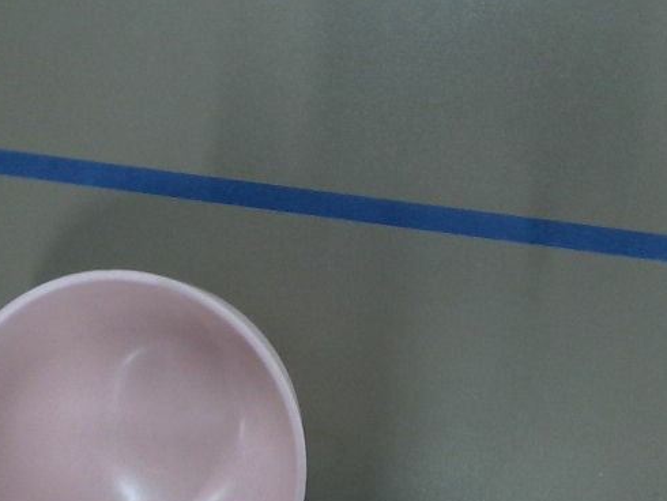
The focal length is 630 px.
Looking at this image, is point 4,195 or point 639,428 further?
point 4,195

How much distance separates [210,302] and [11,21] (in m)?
0.154

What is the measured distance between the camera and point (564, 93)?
0.770ft

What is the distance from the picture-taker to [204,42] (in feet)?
0.813

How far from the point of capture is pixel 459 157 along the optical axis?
0.240 m

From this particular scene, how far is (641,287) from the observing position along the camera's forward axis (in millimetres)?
236

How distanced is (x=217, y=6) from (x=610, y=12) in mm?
150

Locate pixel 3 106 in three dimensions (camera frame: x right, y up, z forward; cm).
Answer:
(-13.4, 5.8, 25.8)

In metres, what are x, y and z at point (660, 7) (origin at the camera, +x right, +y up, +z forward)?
(0.122, 0.091, 0.229)

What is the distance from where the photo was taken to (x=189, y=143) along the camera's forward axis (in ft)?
0.824

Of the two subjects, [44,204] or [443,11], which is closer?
[443,11]

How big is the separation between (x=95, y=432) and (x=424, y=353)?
0.131 meters

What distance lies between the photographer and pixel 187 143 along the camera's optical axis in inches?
9.89

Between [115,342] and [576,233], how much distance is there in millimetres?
179

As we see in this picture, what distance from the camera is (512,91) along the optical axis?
23.7cm

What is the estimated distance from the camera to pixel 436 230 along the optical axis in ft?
0.798

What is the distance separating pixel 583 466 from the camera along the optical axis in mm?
243

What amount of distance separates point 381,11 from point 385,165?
59mm

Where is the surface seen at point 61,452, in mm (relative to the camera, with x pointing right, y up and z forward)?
(-102, -76, 239)

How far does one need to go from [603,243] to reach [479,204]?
0.161ft
